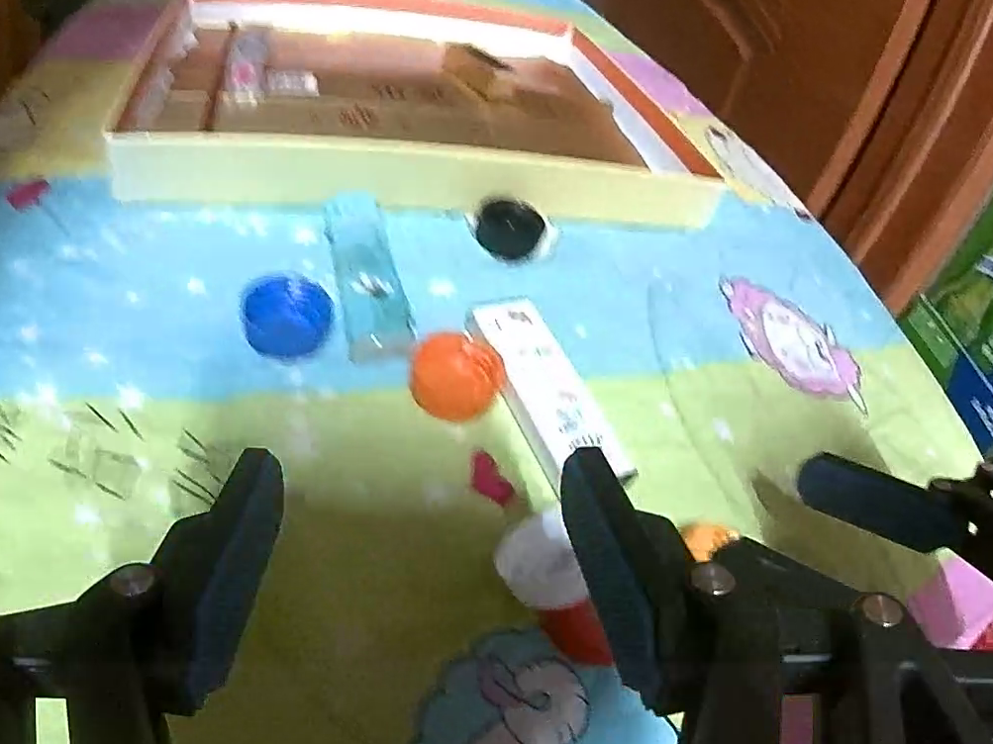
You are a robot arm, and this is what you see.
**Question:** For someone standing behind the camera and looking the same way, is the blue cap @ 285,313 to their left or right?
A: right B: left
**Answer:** B

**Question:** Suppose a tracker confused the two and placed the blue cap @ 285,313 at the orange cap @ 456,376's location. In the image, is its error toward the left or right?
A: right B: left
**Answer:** A

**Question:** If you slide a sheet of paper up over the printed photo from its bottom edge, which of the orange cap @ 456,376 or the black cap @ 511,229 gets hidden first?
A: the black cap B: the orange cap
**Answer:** B

